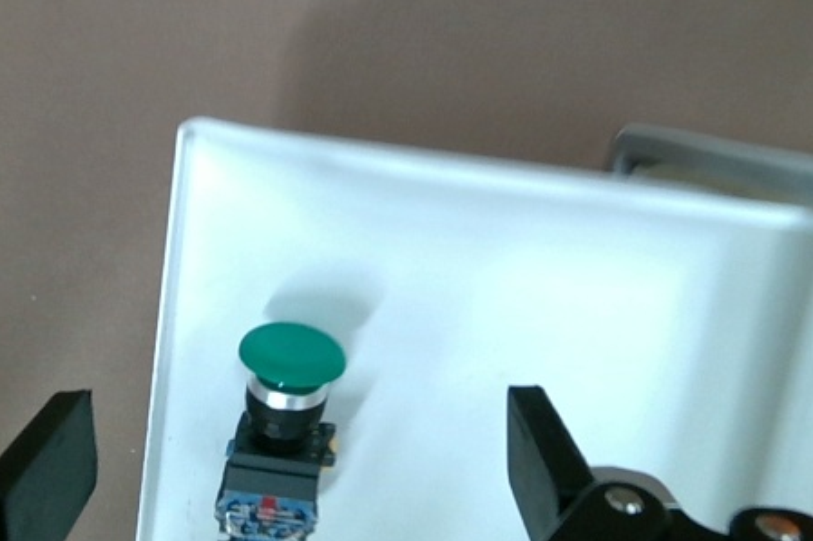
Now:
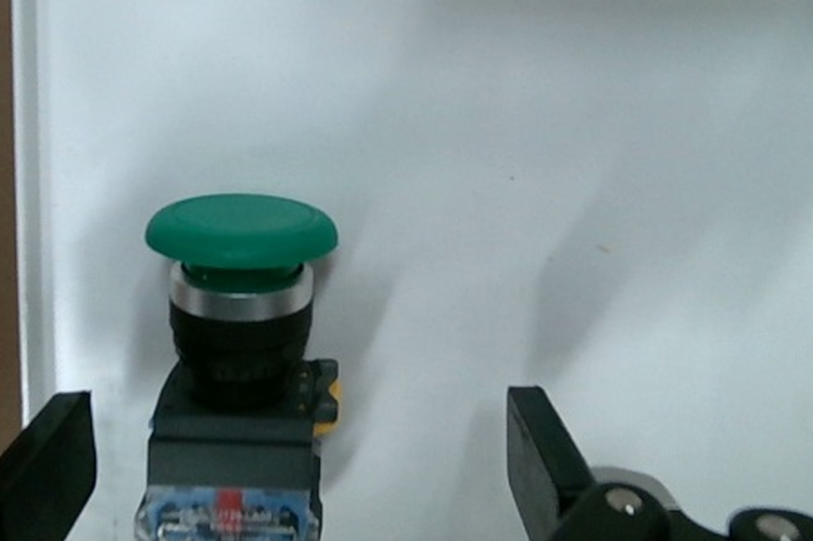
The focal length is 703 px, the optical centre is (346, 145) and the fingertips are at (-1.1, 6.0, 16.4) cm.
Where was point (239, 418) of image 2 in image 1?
[279, 458]
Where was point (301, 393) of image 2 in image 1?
[314, 445]
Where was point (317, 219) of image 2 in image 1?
[336, 356]
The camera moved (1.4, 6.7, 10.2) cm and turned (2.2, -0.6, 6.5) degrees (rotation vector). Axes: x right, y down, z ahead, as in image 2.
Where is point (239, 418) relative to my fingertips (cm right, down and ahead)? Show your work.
Match in image 1: (279, 458)
Lens distortion: small
Corrected for the turn = (279, 458) rotated by (-2.2, 0.6, -6.5) degrees = (323, 496)
Disparity in x = 323 − 239 = 84 px
Pixels from centre = 323 − 346 = -23 px
Depth = (focal length × move right − pixels from centre × move ahead) / disparity = (703 × 1.4 − (-23) × 10.2) / 84 = (984.2 − (-234.6)) / 84 = 1218.8 / 84 = 14.5 cm
Right of the camera = (x − centre x) × depth / focal length = (239 − 346) × 14.5 / 703 = -2.2 cm
Down from the camera = (y − centre y) × depth / focal length = (418 − 145) × 14.5 / 703 = 5.6 cm
Offset = (right, down, depth) − fingertips = (-2.2, 5.6, 14.5) − (-1.1, 6.0, 16.4) = (-1.1, -0.4, -1.9) cm
Would the fingertips close on that exact spot? yes
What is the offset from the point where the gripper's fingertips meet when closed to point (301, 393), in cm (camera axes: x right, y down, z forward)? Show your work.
Match in image 1: (314, 445)
Lens distortion: small
Corrected for the turn = (314, 445) rotated by (-2.2, 0.6, -6.5) degrees = (357, 479)
Disparity in y = 479 − 393 = 86 px
Pixels from centre = 479 − 145 = 334 px
Depth = (focal length × move down − pixels from centre × move ahead) / disparity = (703 × 6.7 − 334 × 10.2) / 86 = (4710.1 − 3406.8) / 86 = 1303.3 / 86 = 15.2 cm
Right of the camera = (x − centre x) × depth / focal length = (301 − 346) × 15.2 / 703 = -1.0 cm
Down from the camera = (y − centre y) × depth / focal length = (393 − 145) × 15.2 / 703 = 5.4 cm
Offset = (right, down, depth) − fingertips = (-1.0, 5.4, 15.2) − (-1.1, 6.0, 16.4) = (0.1, -0.6, -1.2) cm
Would the fingertips close on that exact spot? yes
